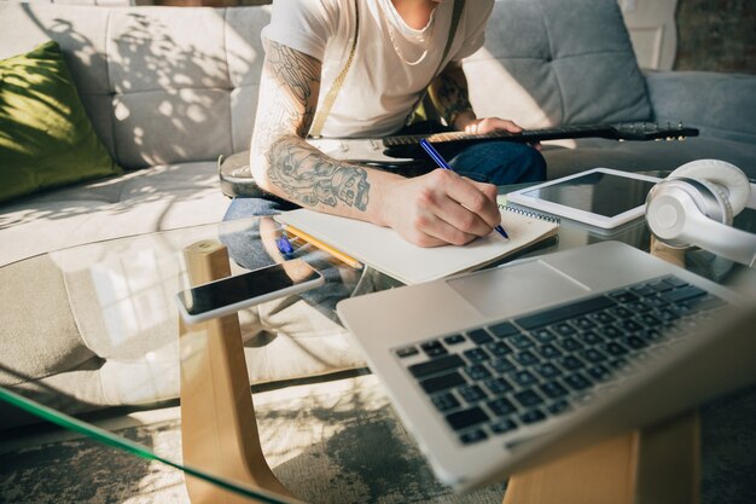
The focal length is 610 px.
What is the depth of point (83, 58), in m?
1.404
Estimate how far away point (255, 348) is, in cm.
58.9
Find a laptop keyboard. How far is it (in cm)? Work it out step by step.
Location: (550, 355)
Edges: (429, 397), (721, 300)
Size in the image = √((721 - 429)² + (397 - 300)²) = 308 px
Real size ≈ 21.7 cm
Distance = focal length · real size / size in the image = 610 · 21.7 / 308 = 43.0 cm
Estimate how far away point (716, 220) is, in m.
0.590
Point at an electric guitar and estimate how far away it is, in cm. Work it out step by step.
Location: (418, 158)
Edges: (219, 173), (697, 129)
Size in the image = √((697 - 219)² + (173 - 129)²) = 480 px
Real size ≈ 82.6 cm
Distance = focal length · real size / size in the image = 610 · 82.6 / 480 = 105.0 cm
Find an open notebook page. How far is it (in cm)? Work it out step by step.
Location: (411, 255)
Edges: (275, 219), (553, 233)
Size in the image = √((553 - 275)² + (233 - 219)²) = 278 px
Real size ≈ 28.3 cm
Distance = focal length · real size / size in the image = 610 · 28.3 / 278 = 62.1 cm
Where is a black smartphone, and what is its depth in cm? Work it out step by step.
Location: (246, 290)
Edges: (179, 308), (317, 271)
Size in the image = √((317 - 179)² + (308 - 271)²) = 143 px
Real size ≈ 13.6 cm
Distance = focal length · real size / size in the image = 610 · 13.6 / 143 = 58.0 cm
